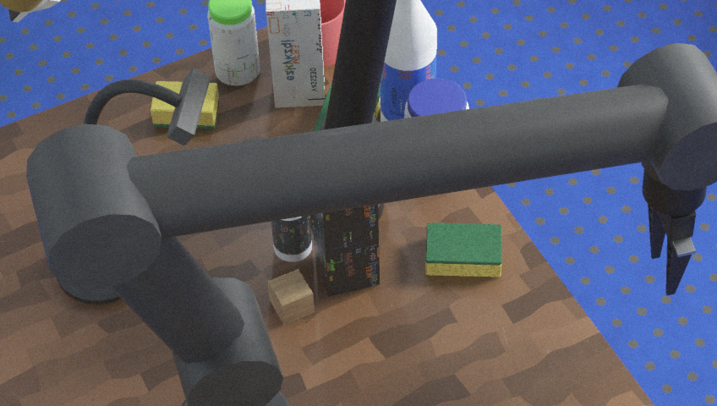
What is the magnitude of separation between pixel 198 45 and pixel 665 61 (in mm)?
1978

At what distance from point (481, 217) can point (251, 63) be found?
1.333 ft

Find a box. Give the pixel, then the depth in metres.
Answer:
[296, 52], 2.201 metres

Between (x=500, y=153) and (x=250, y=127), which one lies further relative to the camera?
(x=250, y=127)

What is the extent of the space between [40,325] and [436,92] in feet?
1.952

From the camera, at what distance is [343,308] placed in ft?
6.775

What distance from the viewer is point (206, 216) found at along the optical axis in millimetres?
1551

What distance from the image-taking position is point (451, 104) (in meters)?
2.105

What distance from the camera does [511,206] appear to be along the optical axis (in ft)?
10.676

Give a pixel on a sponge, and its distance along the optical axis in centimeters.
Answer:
[463,249], 207.9 centimeters

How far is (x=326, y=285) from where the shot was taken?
81.27 inches

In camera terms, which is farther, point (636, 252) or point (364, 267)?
point (636, 252)

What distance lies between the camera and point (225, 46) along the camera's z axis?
7.370 feet

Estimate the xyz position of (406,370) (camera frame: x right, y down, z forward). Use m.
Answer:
(0.059, 0.208, 2.004)

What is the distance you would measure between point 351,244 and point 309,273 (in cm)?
11.9

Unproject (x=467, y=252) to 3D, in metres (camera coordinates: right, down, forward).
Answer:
(0.140, 0.064, 2.076)

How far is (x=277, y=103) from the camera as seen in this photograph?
7.475ft

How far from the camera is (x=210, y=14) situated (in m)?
2.221
